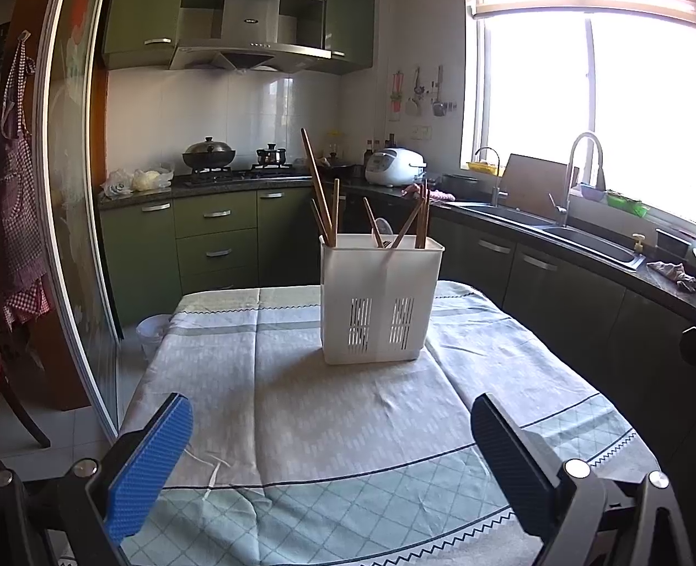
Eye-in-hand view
[request] Is the surface at column 153, row 202 more than 70 centimeters from where the picture was taken? Write 1 for yes and 0 for no.
[reply] 1
[request] camera to the surface at column 384, row 448 longer than camera to the surface at column 332, row 493? Write 1 for yes and 0 for no.
[reply] 1
[request] I need to know: is the surface at column 546, row 432 nearer the camera than the surface at column 139, row 359 is? Write 1 for yes and 0 for no.
[reply] 1
[request] How far away does the surface at column 408, row 410 sit from the point where this was shot? Roughly is fine.
[reply] 36 centimeters.
[request] If I'm looking through this camera, how far away is the surface at column 534, row 419? Roughly is fine.
[reply] 34 centimeters.
[request] Find the distance between the surface at column 332, row 493 and the surface at column 139, row 359. Roughly is fine.
[reply] 161 centimeters.
